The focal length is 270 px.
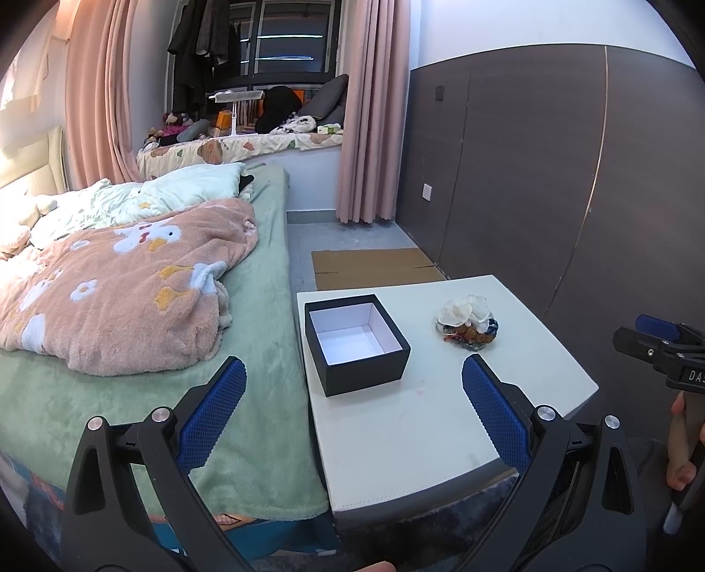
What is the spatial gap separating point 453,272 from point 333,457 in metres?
1.263

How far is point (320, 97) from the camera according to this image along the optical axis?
1.766 metres

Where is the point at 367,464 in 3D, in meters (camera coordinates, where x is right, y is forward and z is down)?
(0.015, 0.238, 0.192)

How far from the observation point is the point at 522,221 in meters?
0.851

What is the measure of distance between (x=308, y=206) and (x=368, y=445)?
183.8 cm

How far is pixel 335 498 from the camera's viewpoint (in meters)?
0.203

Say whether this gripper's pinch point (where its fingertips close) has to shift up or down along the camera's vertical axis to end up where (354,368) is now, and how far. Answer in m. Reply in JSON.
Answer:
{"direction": "down", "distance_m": 0.063}

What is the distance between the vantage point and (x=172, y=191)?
0.763 m

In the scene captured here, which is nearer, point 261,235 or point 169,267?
point 169,267

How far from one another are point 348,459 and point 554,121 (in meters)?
1.062

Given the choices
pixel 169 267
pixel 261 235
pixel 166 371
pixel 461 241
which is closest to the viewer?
pixel 166 371

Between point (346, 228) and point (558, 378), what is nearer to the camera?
point (558, 378)

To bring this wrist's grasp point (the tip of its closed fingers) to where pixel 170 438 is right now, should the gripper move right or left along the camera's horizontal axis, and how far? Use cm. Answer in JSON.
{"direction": "left", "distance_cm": 5.3}

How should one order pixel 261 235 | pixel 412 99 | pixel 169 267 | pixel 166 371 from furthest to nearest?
1. pixel 412 99
2. pixel 261 235
3. pixel 169 267
4. pixel 166 371

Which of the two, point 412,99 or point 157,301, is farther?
point 412,99

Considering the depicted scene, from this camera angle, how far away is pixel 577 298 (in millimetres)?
629

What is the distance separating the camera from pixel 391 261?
1555 millimetres

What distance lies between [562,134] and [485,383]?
96.2 centimetres

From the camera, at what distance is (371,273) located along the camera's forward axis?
1.437 meters

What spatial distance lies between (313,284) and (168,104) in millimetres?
2393

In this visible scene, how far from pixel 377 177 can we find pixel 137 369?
1.758m

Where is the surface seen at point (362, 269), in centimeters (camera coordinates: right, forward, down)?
(5.5, 146.2, -7.2)

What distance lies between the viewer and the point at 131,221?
67.2 cm

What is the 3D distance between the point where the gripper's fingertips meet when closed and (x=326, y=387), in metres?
0.193

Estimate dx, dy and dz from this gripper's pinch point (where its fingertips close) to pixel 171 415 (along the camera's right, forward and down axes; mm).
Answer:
(-55, -70, 6)

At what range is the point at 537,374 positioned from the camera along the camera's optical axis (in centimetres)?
33.8

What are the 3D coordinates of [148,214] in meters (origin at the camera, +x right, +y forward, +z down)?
(-0.685, 0.698, -0.229)
